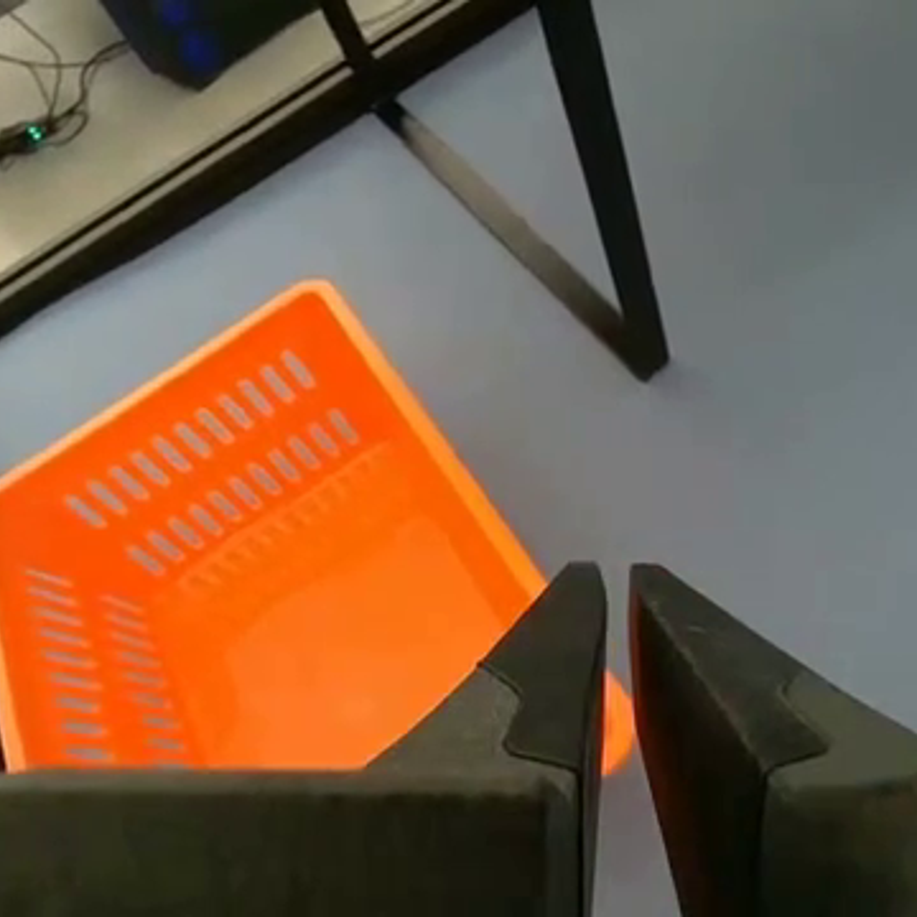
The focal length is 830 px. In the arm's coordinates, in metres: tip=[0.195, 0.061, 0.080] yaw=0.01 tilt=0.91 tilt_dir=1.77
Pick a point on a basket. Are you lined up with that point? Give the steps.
Basket: pixel (255, 574)
Going straight down, the gripper lands at: (678, 759)
Gap right in the picture ≈ -0.119 m
Gap up in the picture ≈ 0.058 m
Picture right, in the arm's axes = (cos(yaw), sin(yaw)) = (cos(0.01), sin(0.01)) = (1.000, 0.010)
Picture up, in the arm's axes = (-sin(yaw), cos(yaw)) = (-0.010, 1.000)
Move = gap right * picture right + gap up * picture up = -0.119 * (1.000, 0.010) + 0.058 * (-0.010, 1.000) = (-0.120, 0.057) m
New position = tip + move = (0.195, 0.061) + (-0.120, 0.057) = (0.075, 0.118) m
Distance to move = sqrt((-0.120)^2 + 0.057^2) = 0.133 m
Lined up (within 0.02 m)? 0.133 >= 0.02, so no
